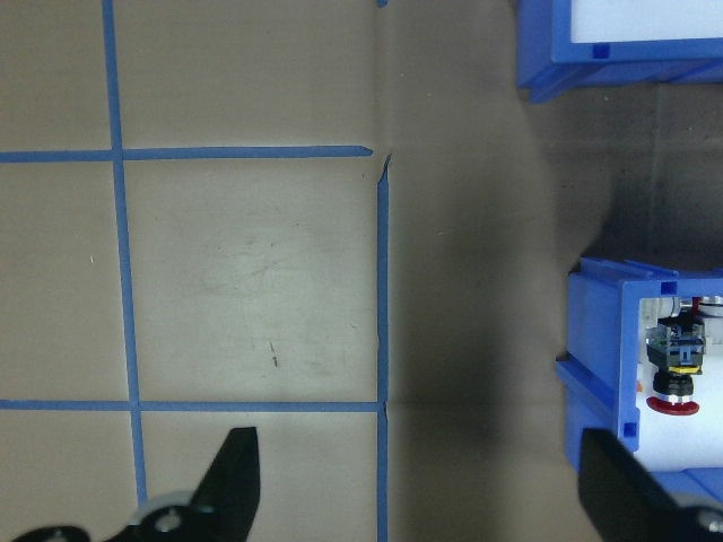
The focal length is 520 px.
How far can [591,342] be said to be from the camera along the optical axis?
1.353 feet

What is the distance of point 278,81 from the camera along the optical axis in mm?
452

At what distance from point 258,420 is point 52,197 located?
27.8 centimetres

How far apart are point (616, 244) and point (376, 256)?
211mm

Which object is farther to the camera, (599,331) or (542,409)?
(542,409)

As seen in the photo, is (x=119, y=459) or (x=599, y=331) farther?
(x=119, y=459)

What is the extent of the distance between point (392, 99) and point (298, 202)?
121 millimetres

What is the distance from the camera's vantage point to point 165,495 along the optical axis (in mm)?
506

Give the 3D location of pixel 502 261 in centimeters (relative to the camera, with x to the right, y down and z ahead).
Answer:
(12.1, -0.9, 46.5)

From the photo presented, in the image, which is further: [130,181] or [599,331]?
[130,181]

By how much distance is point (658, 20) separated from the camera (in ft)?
1.368

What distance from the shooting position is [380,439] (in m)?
0.494

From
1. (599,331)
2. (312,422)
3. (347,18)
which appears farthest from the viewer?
(312,422)

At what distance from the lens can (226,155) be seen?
0.462m

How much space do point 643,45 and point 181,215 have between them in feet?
1.240

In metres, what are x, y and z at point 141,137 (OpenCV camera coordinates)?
(-0.199, -0.119, 0.463)

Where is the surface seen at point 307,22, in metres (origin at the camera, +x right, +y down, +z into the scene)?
(-0.050, -0.212, 0.444)

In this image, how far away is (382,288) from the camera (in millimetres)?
473

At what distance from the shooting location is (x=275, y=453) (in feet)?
1.641

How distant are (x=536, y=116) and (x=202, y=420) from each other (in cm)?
41.1

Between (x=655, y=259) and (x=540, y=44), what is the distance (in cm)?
21.3

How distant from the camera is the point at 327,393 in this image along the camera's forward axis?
490 mm

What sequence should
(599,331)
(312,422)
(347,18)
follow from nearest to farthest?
(599,331)
(347,18)
(312,422)
